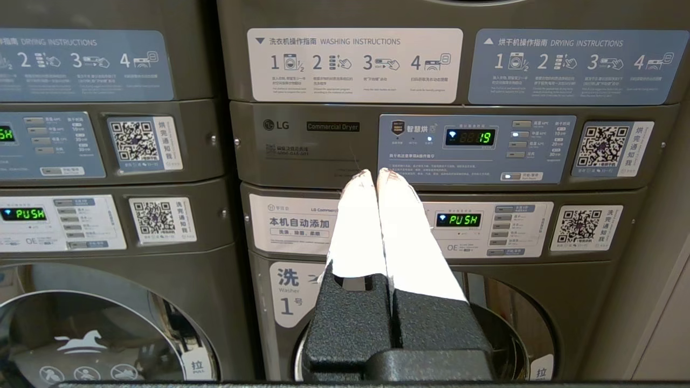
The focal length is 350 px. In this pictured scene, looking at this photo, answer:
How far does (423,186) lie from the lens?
1.755ft

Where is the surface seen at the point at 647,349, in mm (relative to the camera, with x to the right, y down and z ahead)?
(582, 300, 668)

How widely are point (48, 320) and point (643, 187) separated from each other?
1.112 m

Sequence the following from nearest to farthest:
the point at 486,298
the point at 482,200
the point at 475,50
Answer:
the point at 475,50 < the point at 482,200 < the point at 486,298

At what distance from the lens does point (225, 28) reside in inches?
19.00

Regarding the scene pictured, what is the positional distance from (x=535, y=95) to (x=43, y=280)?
882 mm

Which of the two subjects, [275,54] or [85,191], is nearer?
[275,54]

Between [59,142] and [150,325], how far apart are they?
1.251 feet

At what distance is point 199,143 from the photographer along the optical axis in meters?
0.558

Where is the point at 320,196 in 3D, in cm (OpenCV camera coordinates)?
(-3.9, 0.4, 55.4)

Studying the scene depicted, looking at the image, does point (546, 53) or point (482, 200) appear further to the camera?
point (482, 200)

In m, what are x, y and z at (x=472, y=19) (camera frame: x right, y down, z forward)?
(0.162, -0.222, 0.445)

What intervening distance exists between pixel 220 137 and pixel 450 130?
1.187ft

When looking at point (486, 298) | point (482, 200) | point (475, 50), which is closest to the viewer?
point (475, 50)

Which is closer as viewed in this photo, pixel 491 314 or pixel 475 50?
pixel 475 50

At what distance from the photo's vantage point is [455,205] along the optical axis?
549 millimetres

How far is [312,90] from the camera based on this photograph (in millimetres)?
489

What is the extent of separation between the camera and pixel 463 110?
0.489 meters

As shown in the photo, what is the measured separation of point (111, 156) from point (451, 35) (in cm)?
53.1

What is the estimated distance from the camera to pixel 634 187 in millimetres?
563

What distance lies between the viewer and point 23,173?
54.4 centimetres

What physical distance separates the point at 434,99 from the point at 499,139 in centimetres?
11.4

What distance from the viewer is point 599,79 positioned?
1.570 feet
